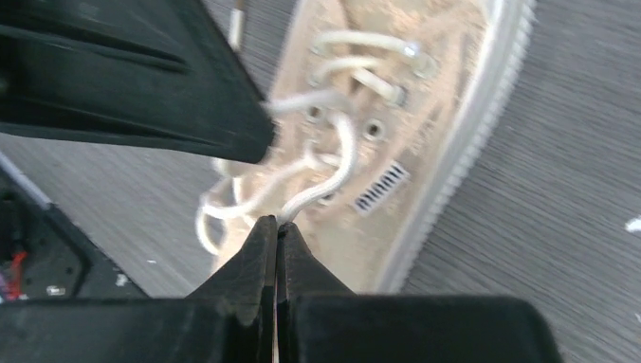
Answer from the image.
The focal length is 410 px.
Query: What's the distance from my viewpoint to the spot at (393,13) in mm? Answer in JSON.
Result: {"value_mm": 180}
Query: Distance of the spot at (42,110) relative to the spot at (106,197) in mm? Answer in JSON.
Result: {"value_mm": 224}
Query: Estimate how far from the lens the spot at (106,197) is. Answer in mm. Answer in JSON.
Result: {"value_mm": 298}
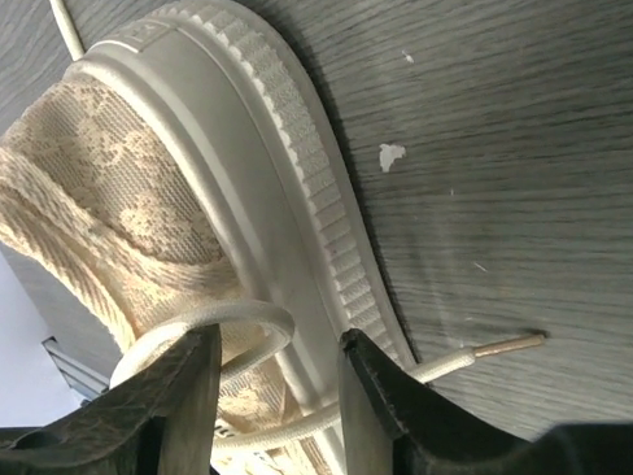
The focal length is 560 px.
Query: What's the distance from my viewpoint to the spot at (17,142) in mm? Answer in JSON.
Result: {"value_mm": 129}
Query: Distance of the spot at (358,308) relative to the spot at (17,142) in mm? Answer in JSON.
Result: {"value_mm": 102}
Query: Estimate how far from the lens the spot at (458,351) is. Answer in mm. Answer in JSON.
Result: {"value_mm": 168}
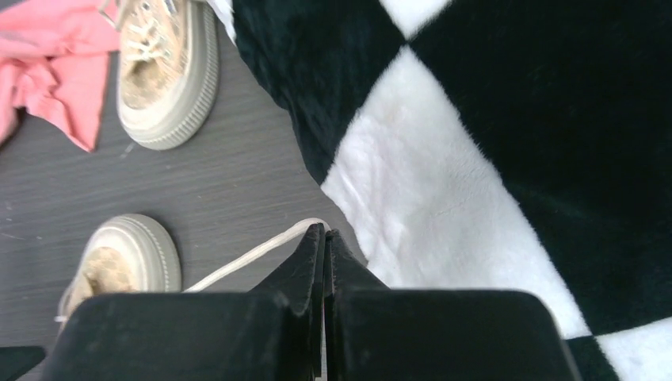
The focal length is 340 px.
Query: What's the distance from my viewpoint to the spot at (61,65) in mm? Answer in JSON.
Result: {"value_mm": 420}
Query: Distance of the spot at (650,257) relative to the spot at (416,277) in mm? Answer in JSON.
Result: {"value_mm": 109}
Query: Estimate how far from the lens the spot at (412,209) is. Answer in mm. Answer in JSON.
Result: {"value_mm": 185}
